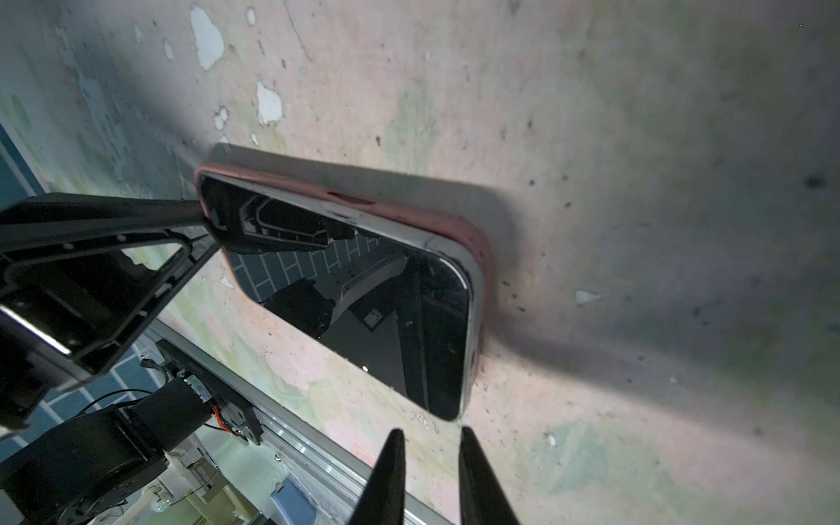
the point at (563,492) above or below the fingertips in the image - Below
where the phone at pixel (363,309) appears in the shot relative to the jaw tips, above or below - Above
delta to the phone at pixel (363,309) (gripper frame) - Left by 0.02 m, then up by 0.02 m, then forward by 0.04 m
